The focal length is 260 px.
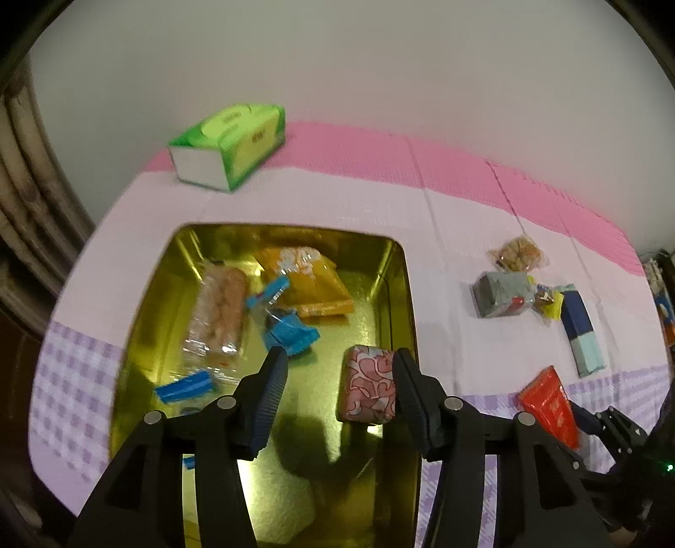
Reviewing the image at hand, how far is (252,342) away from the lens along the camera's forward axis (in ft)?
0.59

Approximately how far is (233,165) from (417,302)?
0.23m

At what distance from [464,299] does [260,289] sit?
180 mm

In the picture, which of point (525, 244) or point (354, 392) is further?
point (525, 244)

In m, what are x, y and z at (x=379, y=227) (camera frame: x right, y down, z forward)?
(0.041, -0.059, 0.256)

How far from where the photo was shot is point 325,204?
0.27 metres

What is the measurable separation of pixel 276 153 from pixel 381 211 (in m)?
0.17

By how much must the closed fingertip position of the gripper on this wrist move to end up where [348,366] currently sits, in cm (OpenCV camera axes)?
(0.7, 1.6, 2.9)

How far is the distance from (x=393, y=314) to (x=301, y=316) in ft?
0.22

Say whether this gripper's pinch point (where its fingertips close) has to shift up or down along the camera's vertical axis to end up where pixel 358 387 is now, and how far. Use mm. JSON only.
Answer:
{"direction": "down", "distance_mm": 27}

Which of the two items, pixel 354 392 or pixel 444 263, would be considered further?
pixel 444 263

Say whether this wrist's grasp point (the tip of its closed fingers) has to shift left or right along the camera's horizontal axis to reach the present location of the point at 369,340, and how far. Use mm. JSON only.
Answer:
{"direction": "right", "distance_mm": 24}

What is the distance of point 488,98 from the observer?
0.28 m

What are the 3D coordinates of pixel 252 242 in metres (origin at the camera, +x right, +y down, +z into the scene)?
(-0.066, -0.033, 0.190)

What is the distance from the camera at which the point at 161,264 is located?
154 millimetres

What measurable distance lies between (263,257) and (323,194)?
0.408 ft

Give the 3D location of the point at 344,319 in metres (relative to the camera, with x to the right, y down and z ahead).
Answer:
(0.004, 0.026, 0.198)

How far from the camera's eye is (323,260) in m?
0.18

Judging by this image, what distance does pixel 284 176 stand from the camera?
0.29m

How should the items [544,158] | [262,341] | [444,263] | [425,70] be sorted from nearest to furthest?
[262,341], [444,263], [425,70], [544,158]

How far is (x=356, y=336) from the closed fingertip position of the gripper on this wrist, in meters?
0.06

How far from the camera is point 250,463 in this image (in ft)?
0.44

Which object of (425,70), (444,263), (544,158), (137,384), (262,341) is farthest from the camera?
(544,158)

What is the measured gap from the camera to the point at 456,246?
10.04 inches

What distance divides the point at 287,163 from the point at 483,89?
0.34 meters

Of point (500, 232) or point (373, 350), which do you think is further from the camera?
point (500, 232)

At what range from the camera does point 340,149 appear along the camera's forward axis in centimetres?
33.2
